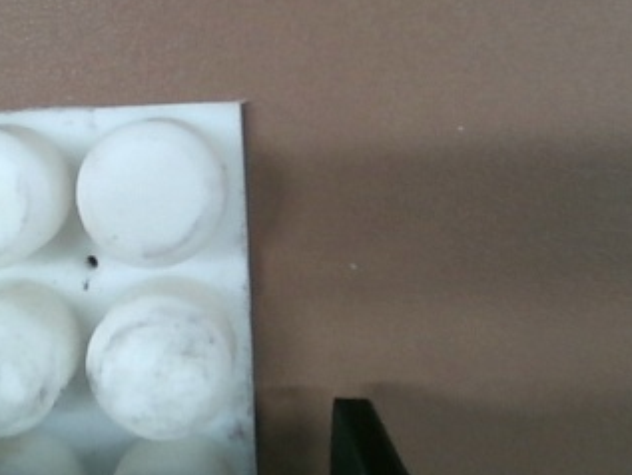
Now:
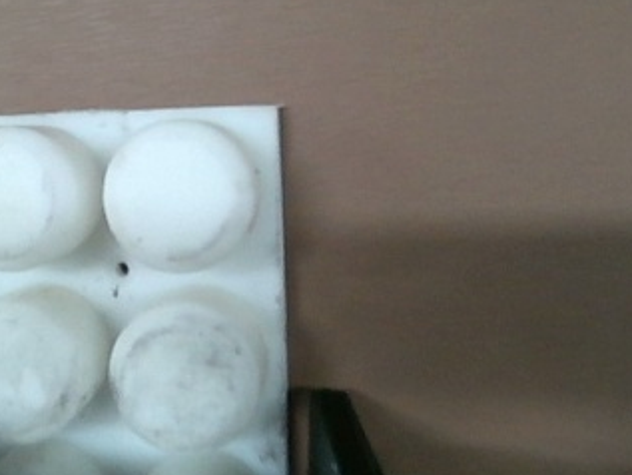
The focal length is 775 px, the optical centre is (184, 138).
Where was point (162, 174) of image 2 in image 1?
moved
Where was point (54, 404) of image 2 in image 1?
moved
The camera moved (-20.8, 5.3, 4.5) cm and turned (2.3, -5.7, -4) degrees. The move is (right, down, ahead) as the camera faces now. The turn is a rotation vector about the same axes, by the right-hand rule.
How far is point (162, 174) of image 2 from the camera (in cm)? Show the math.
In image 1: it moved, so can't triangulate
Depth by eye ≈ 13.5 cm
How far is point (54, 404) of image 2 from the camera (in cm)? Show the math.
In image 1: it moved, so can't triangulate
Depth by eye ≈ 14.0 cm
